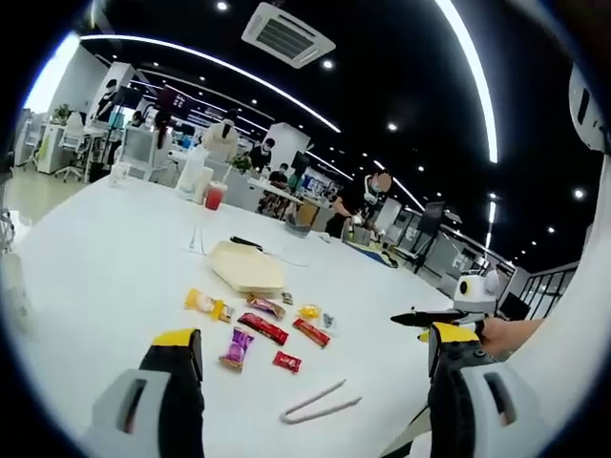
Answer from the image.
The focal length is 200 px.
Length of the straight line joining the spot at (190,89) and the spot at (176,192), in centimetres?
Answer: My estimate is 579 centimetres.
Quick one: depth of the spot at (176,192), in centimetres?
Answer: About 77 centimetres from the camera.
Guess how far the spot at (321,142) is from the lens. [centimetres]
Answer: Approximately 578 centimetres.
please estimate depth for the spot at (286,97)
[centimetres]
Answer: Estimated at 329 centimetres.
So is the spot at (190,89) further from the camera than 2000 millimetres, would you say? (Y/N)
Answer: Y
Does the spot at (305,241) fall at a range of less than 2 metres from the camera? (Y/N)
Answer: Y
